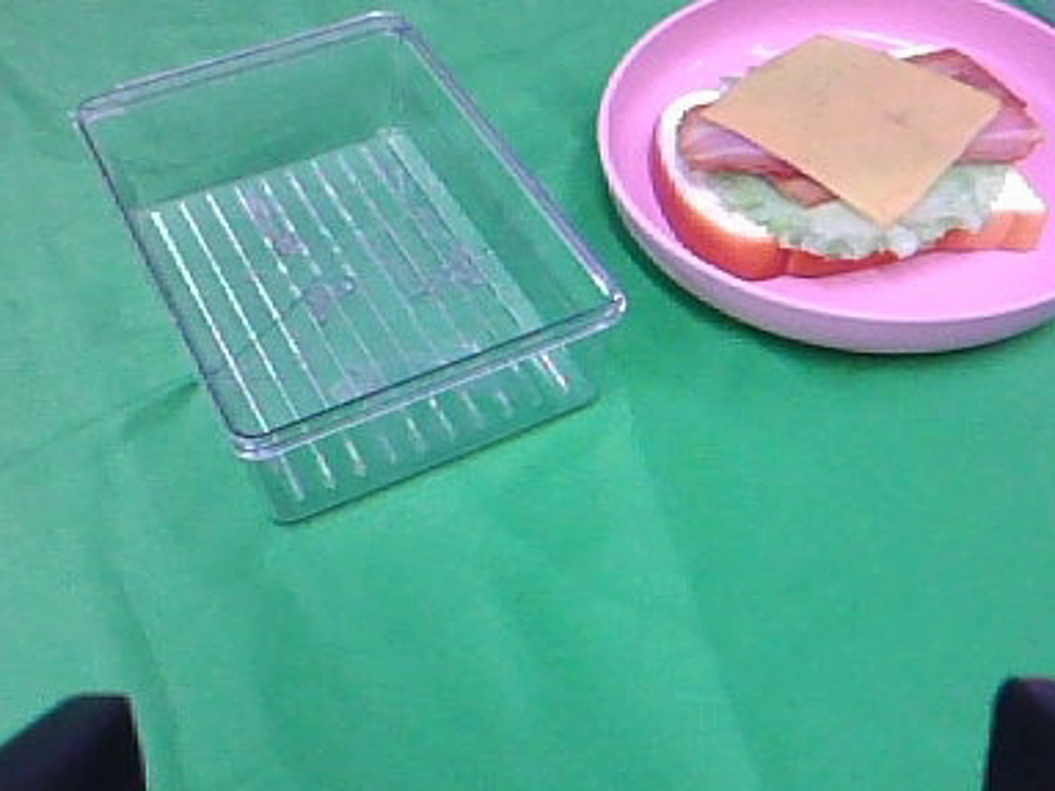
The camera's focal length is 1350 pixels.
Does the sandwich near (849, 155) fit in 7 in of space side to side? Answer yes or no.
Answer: Yes
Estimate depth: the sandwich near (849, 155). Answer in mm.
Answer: Approx. 498 mm
